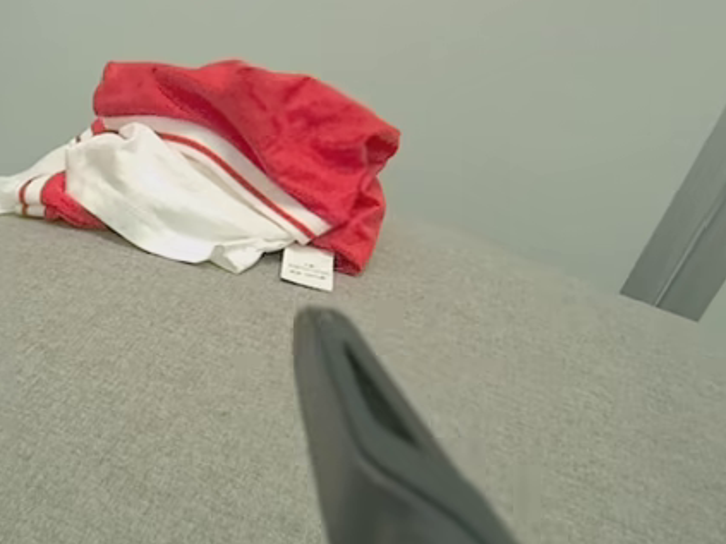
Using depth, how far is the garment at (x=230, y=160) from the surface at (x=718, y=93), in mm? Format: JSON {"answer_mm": 532}
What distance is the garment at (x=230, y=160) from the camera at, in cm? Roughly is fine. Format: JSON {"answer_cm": 43}
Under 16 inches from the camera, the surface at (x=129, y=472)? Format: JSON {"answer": true}
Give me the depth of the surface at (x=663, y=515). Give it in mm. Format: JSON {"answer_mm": 355}
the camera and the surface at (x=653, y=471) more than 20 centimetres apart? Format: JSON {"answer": true}
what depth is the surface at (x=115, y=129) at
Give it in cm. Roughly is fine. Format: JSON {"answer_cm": 46}
